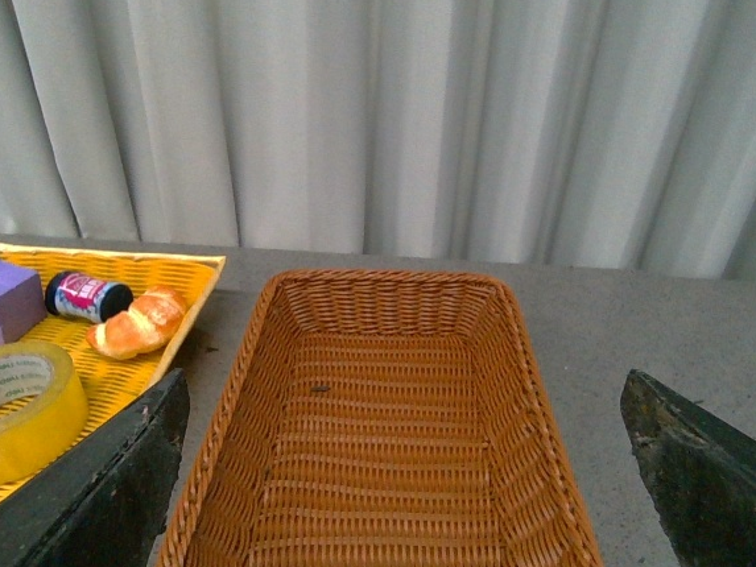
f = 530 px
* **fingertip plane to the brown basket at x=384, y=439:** 21.8 cm
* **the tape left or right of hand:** Left
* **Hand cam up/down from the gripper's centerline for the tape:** Down
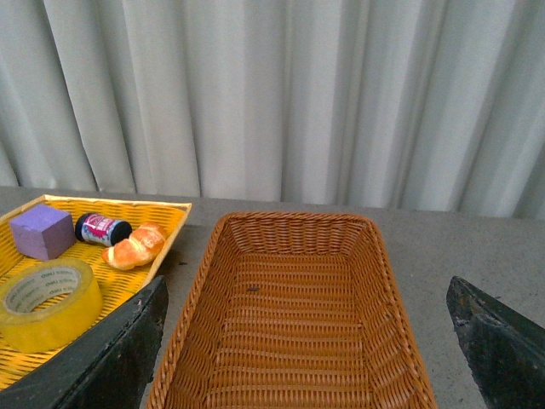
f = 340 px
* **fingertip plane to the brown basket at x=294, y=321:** 21.8 cm
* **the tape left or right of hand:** Left
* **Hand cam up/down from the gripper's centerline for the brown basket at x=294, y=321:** Down
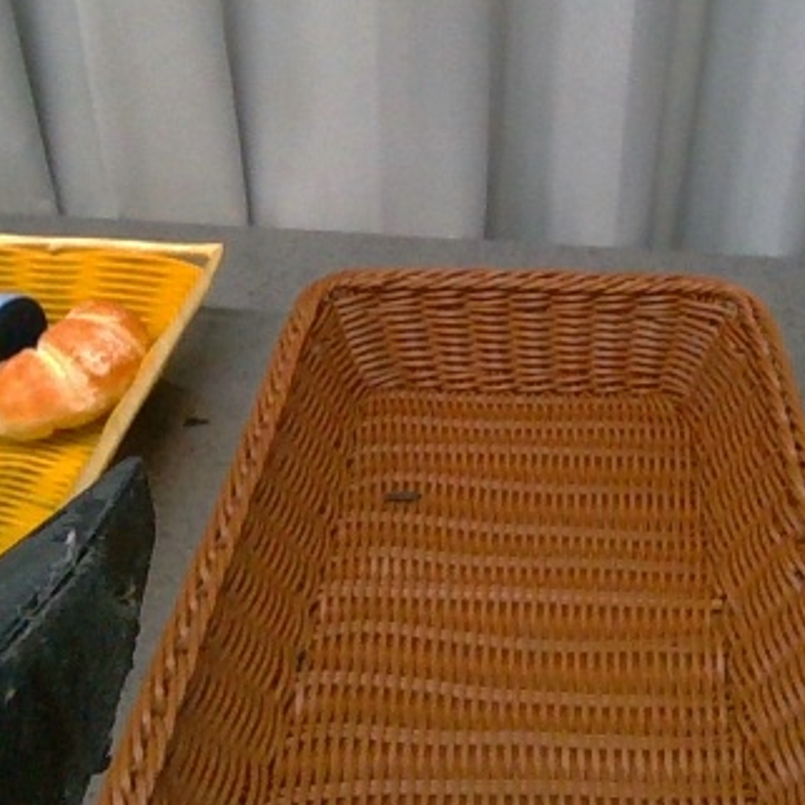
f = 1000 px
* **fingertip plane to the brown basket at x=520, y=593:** 21.8 cm
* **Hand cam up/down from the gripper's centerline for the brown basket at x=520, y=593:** Down
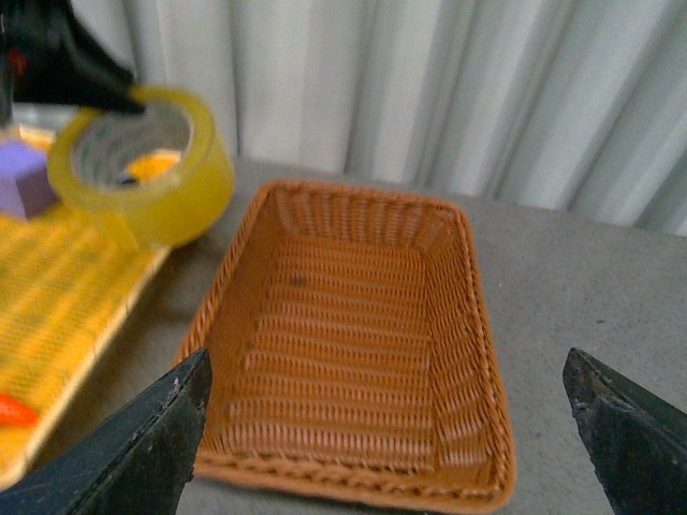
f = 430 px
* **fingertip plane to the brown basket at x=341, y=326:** 25.5 cm
